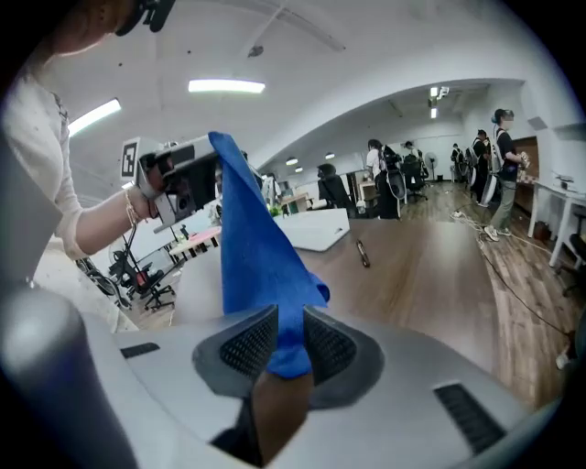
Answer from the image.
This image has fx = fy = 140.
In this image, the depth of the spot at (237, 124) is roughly 333.6cm.
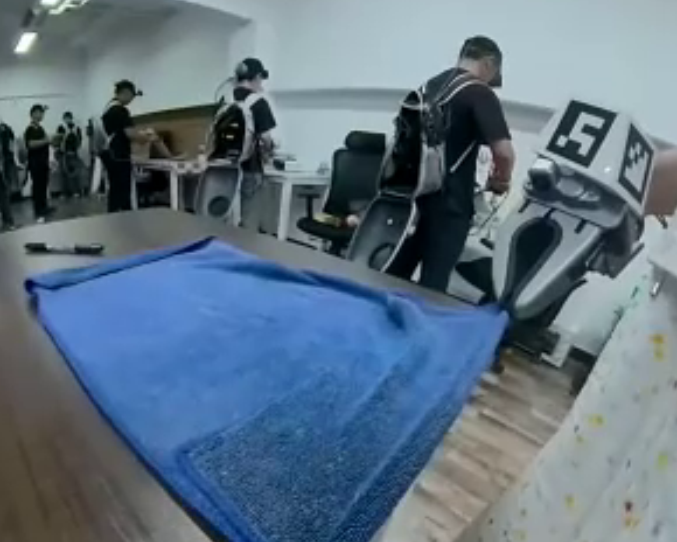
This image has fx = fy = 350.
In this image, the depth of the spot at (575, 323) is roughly 198.4cm.
